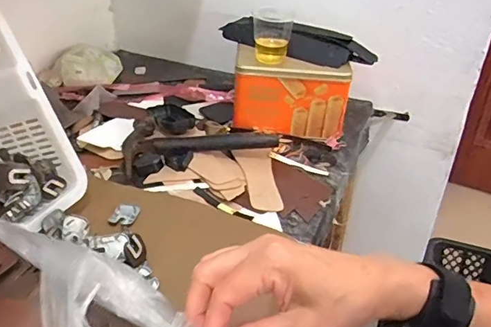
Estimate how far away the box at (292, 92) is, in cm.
75.8
